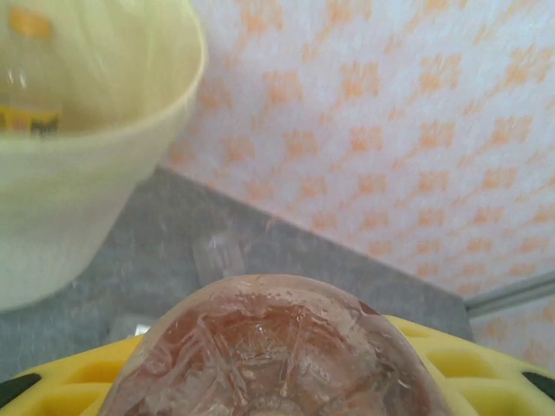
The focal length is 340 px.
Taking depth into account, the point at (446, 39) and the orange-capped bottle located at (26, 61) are 43.8 cm apart.
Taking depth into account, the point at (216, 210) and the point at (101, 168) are 38.9 cm apart.
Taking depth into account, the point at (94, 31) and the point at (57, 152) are 23.4 cm apart.
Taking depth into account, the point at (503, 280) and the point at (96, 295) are 80.2 cm apart.
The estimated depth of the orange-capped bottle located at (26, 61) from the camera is 33.6 cm.
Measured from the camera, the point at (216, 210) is 56.3 cm away.
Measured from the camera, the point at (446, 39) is 37.1 cm away.
